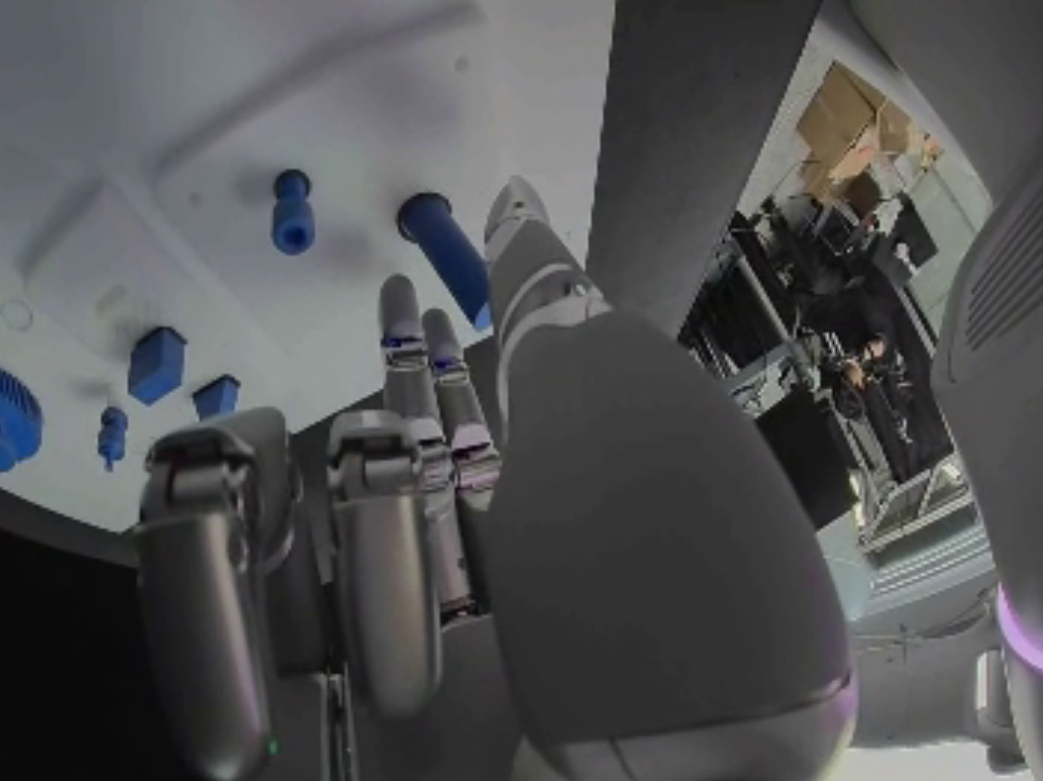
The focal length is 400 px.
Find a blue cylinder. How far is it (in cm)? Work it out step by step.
Pixel: (292, 227)
Endpoints: (292, 170), (292, 253)
Apparent size = 253 - 170 = 83 px
Actual size ≈ 2.3 cm
Distance from the camera = focal length * actual size / apparent size = 400 * 2.3 / 83 = 11.1 cm
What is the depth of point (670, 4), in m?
0.129
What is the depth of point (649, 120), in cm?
17.6
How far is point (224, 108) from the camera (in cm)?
8.3
